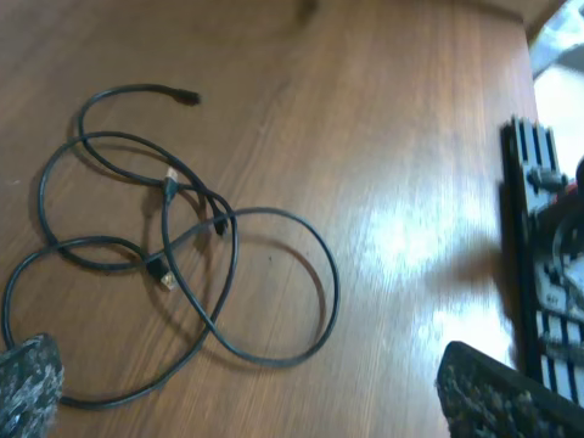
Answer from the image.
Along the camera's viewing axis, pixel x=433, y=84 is 24 inches out.
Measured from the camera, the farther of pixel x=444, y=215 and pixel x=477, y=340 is pixel x=444, y=215.
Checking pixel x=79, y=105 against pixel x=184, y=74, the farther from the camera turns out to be pixel x=184, y=74.
